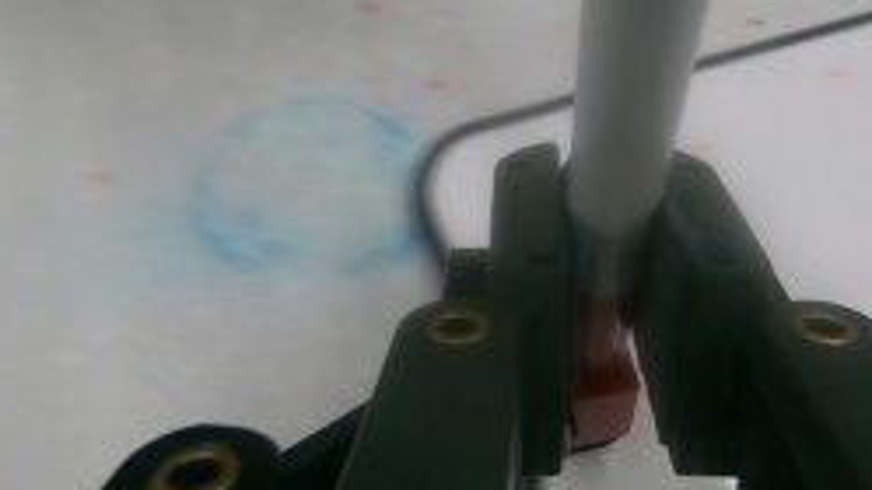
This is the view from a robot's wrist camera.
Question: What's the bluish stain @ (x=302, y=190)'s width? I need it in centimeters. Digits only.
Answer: 4.2

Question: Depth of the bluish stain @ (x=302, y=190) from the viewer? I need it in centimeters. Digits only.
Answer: 15.2

